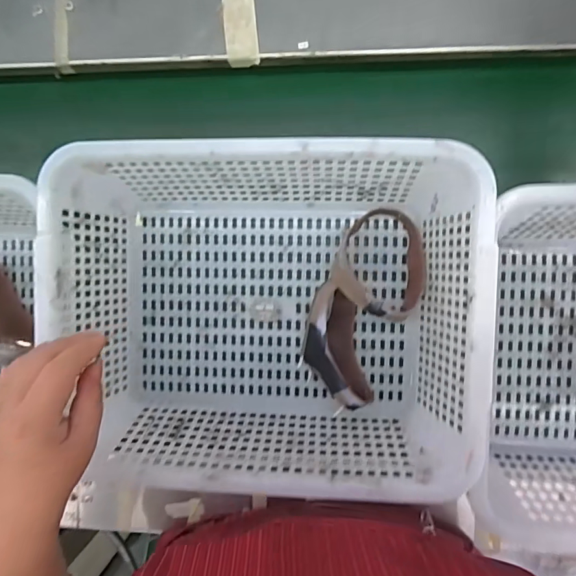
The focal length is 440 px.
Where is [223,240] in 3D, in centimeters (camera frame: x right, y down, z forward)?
(-7.0, -5.2, 48.2)

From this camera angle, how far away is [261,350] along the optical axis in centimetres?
48.6

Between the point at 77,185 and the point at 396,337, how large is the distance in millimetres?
347

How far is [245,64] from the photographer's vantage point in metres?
0.451

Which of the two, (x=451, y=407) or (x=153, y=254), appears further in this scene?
(x=153, y=254)

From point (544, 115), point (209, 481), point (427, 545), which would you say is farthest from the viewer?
point (544, 115)

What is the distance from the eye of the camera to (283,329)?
19.03 inches

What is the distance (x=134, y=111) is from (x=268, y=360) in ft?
1.003

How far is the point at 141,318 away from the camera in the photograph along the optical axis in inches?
19.29

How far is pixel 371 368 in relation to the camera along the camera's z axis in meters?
0.476

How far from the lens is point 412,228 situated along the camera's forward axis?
454mm

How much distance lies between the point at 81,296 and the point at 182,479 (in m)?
0.192

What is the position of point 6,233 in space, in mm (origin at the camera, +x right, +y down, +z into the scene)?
(-320, -62, 502)

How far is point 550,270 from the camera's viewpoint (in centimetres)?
45.9

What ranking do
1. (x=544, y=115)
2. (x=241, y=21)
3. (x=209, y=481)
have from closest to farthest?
(x=209, y=481)
(x=241, y=21)
(x=544, y=115)

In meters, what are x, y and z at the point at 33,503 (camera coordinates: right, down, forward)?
(-0.167, 0.141, 0.291)

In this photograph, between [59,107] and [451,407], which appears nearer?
[451,407]

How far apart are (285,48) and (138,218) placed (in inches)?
9.22

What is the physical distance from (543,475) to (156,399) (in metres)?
0.406

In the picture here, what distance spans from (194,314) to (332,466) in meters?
0.214

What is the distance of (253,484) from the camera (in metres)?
0.383

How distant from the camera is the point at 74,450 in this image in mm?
302
